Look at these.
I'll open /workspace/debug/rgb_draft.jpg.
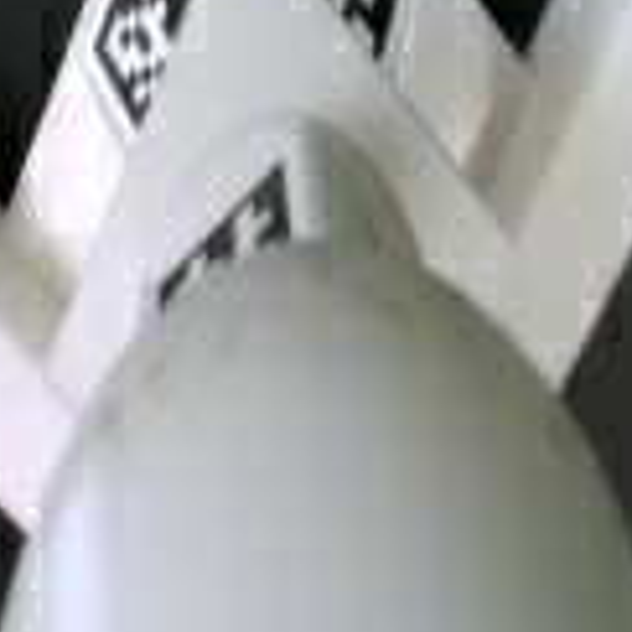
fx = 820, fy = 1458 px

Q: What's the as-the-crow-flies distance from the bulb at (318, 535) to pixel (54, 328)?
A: About 5.2 inches.
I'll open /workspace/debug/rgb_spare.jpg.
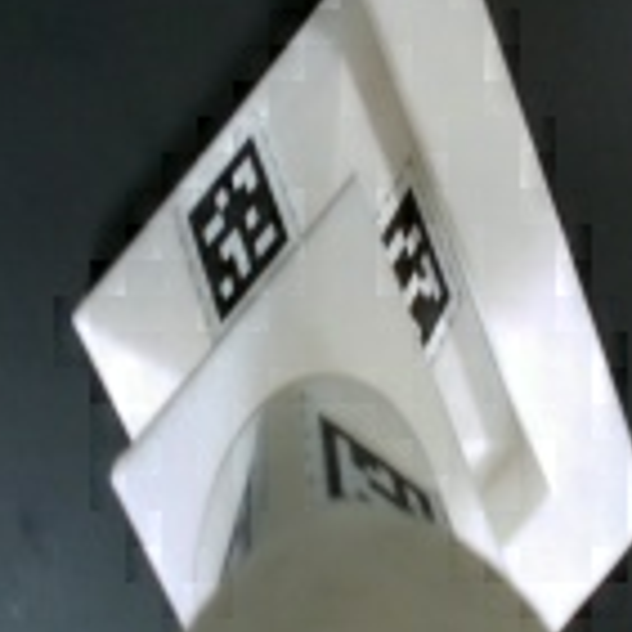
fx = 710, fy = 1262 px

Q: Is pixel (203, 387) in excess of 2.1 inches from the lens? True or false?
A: True
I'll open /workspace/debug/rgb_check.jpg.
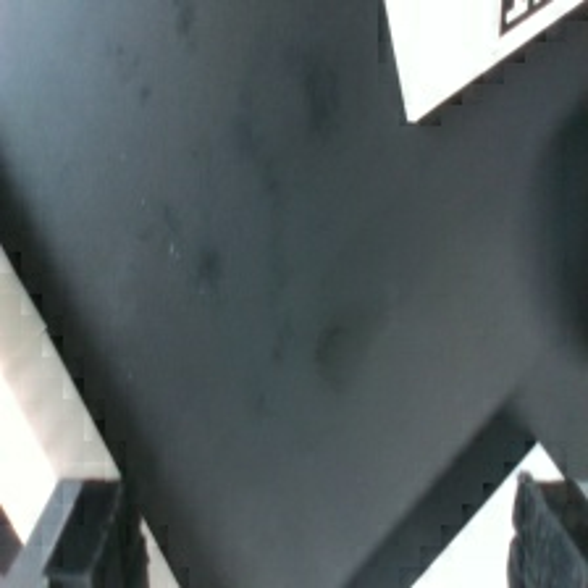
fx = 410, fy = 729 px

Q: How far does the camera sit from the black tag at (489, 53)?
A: 6.2 inches, roughly.
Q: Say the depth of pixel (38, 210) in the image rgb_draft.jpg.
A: Roughly 7.1 inches from the viewpoint.
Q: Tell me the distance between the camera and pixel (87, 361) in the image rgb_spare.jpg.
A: Somewhere near 7.6 inches.
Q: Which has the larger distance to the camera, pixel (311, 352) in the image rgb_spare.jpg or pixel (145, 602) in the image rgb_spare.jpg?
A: Pixel (145, 602) in the image rgb_spare.jpg is the more distant one.
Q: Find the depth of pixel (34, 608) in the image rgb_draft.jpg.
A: Close to 2.5 inches.
